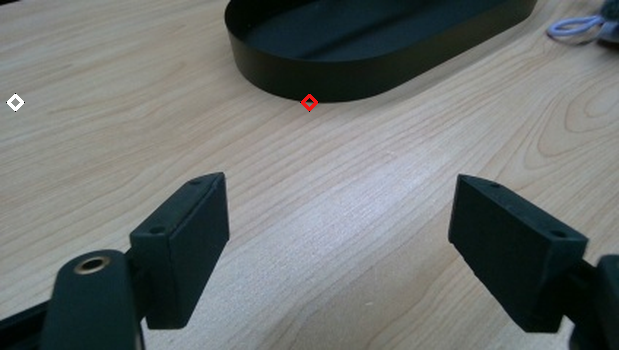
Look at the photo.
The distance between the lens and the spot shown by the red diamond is 21.1cm.
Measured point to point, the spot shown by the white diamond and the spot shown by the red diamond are 20.9cm apart.
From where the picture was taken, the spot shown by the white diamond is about 22.3cm away.
